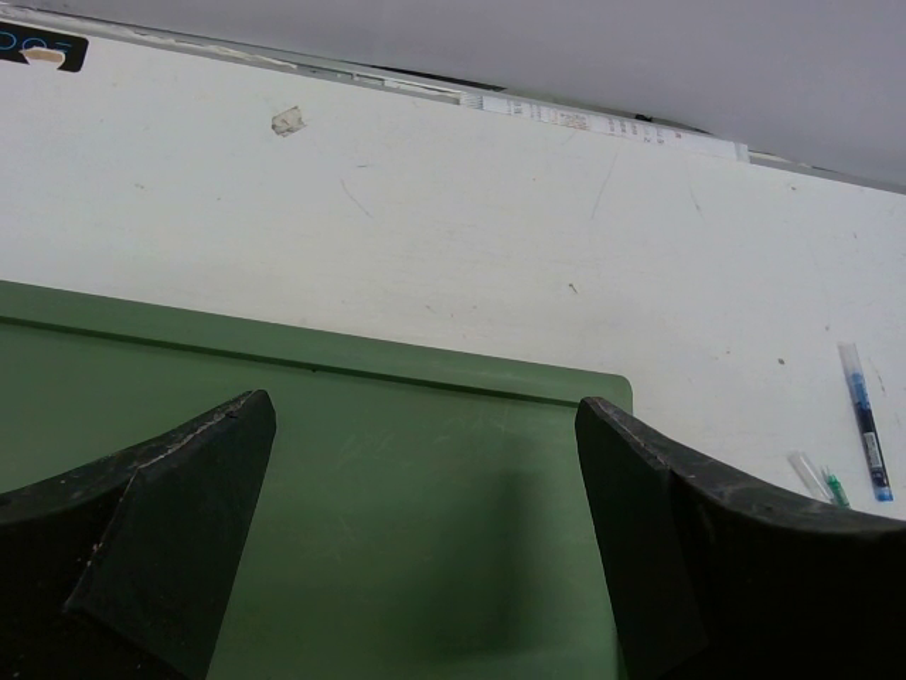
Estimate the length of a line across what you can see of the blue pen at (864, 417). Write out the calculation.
Actual span ≈ 14.3 cm
Endpoints: (846, 343), (886, 501)
Span in pixels = √((886 - 846)² + (501 - 343)²) = 163 px
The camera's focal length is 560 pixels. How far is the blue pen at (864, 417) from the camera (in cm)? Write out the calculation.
Depth = focal length · actual span / span in pixels = 560 · 14.3 / 163 = 49.1 cm
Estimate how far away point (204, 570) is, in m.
0.111
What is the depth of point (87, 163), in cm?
39.1
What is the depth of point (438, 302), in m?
0.424
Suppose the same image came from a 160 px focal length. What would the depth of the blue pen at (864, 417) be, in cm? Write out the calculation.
Depth = focal length · actual span / span in pixels = 160 · 14.3 / 163 = 14.0 cm
